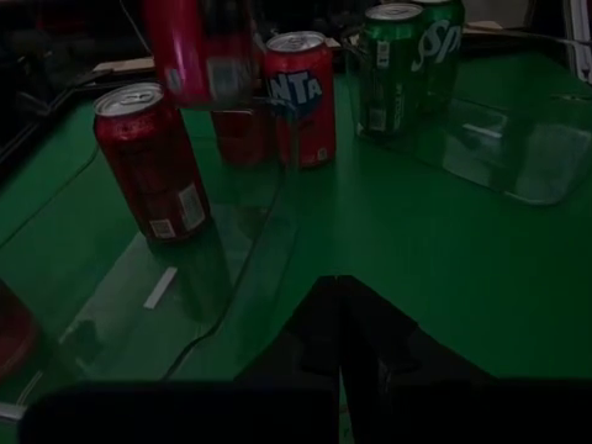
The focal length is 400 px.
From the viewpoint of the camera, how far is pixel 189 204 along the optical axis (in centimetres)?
34.0

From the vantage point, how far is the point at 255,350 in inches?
10.70

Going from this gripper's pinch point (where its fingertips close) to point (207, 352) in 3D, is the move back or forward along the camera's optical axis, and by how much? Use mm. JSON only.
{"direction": "forward", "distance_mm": 165}

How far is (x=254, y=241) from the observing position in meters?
0.354

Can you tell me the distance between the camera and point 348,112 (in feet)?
1.703

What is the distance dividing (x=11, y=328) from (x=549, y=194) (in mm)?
443

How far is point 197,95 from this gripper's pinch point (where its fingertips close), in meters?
0.189

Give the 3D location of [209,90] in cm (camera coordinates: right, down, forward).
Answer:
(-5.4, -8.2, 25.0)

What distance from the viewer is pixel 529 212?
345 millimetres

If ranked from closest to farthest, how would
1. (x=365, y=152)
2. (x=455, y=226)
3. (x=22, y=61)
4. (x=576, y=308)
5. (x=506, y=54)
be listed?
1. (x=576, y=308)
2. (x=455, y=226)
3. (x=365, y=152)
4. (x=506, y=54)
5. (x=22, y=61)

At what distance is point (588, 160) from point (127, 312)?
1.461ft

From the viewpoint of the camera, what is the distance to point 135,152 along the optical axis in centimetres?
29.2

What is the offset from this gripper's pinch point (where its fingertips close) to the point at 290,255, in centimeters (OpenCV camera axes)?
(-1.5, 0.8, 22.7)

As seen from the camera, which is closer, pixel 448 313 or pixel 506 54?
pixel 448 313

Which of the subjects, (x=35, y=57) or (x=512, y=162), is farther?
(x=35, y=57)

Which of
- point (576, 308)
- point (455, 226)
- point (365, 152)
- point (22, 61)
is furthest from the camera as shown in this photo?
point (22, 61)

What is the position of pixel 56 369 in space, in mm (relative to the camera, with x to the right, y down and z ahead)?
(-168, 103, 276)

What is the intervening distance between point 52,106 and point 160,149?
17.13 inches

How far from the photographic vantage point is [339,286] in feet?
0.317

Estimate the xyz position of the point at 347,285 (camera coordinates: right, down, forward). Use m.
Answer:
(0.013, 0.016, 0.098)

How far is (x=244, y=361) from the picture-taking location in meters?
0.266

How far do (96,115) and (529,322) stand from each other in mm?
338

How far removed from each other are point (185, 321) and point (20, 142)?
413mm

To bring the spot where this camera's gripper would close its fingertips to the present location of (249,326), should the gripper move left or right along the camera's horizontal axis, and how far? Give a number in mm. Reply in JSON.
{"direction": "left", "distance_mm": 43}

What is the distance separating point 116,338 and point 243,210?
0.524 ft

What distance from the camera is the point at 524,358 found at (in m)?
0.248

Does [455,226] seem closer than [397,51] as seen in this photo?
Yes
